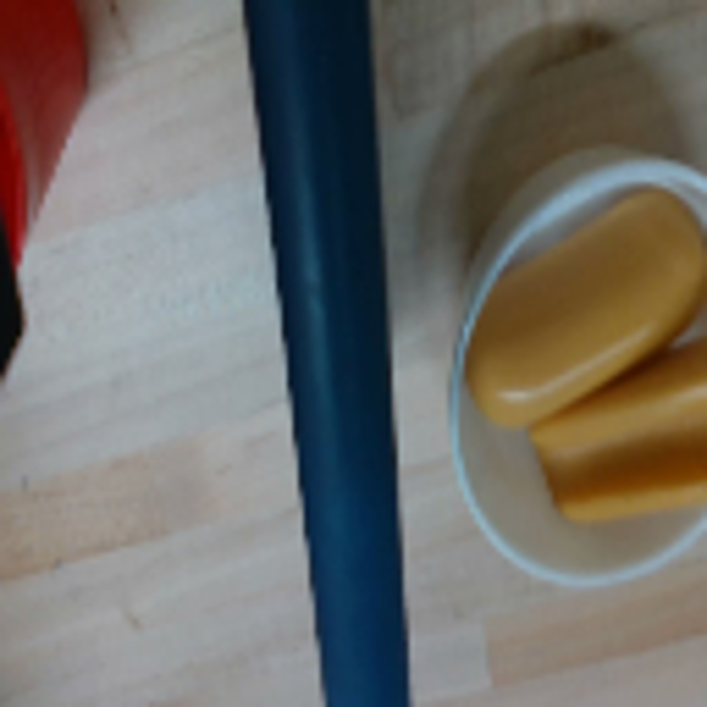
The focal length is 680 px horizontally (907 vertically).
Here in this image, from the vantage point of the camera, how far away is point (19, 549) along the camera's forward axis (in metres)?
0.293

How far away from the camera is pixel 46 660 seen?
0.315 m

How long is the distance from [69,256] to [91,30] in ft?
0.199

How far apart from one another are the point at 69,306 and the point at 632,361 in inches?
7.76

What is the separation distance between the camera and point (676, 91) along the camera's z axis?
22.6cm

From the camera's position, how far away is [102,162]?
233mm

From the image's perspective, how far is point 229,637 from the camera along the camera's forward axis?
31.0 cm

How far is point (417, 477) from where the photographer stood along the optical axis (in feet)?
0.922

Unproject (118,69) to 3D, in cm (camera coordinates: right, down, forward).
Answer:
(-7.6, -6.8, 22.2)

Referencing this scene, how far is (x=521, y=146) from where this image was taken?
23.2cm

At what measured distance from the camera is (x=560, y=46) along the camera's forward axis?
22.1cm

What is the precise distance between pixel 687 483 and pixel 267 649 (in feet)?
0.613

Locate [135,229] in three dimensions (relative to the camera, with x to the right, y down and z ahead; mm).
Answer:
(-77, -32, 242)

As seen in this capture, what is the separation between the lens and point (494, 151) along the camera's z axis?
0.233 metres

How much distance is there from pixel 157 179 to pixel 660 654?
0.266m

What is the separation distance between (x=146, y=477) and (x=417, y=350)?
0.384 feet

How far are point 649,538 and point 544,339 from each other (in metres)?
0.067

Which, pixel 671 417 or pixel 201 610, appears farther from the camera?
pixel 201 610

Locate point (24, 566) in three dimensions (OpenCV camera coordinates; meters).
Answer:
(-0.142, 0.069, 0.296)
